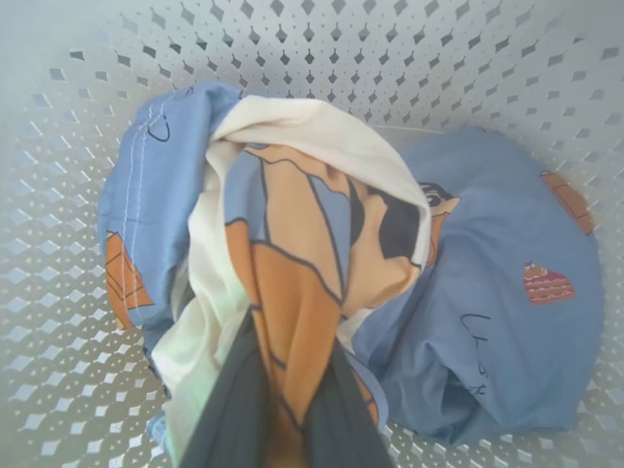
Q: Can you tell how far the blue garment at (498, 325) is from the camera?
A: Approximately 5.4 inches.
Q: Let me know the depth of the surface at (415, 100).
A: Approximately 6.3 inches.
Q: Say the depth of the surface at (377, 112).
A: Approximately 6.8 inches.
Q: Let me know the depth of the surface at (411, 55).
A: Approximately 5.3 inches.
Q: distance camera the surface at (32, 71)
A: Approximately 4.5 inches.
Q: Is the surface at (259, 30) less than 2.4 inches out from the lens?
A: No.
